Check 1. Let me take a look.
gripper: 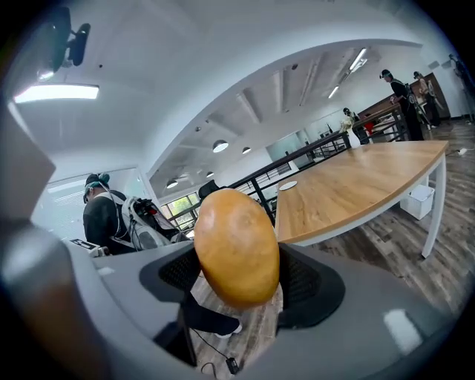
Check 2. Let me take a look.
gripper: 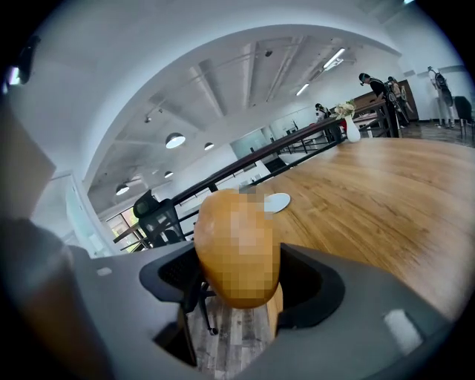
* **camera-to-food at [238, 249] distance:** 6.4 centimetres
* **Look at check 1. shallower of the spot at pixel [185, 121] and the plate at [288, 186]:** the plate at [288, 186]
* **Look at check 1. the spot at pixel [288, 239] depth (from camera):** 33.7 centimetres
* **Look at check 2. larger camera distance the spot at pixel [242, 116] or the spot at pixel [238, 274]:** the spot at pixel [242, 116]
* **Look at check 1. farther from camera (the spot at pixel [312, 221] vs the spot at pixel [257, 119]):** the spot at pixel [257, 119]
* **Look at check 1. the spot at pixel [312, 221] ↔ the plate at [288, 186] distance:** 53.9 centimetres
